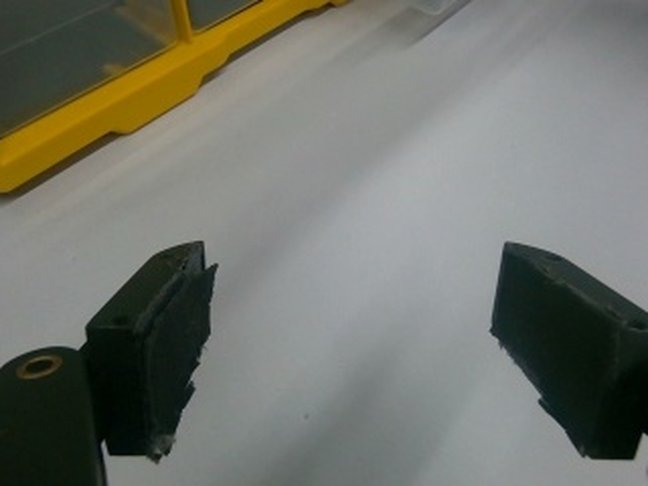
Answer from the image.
Between the surface at (541, 215) and the surface at (126, 363), the object deeper in the scene is the surface at (541, 215).
The surface at (529, 203) sits 230 millimetres from the camera.
The surface at (276, 246) is at a depth of 209 millimetres.
The distance from the camera to the surface at (472, 322) comes out to 190 millimetres.
The actual distance between the surface at (472, 322) and the surface at (529, 203) is close to 80 millimetres.
Looking through the camera, the surface at (160, 327) is about 72 millimetres away.
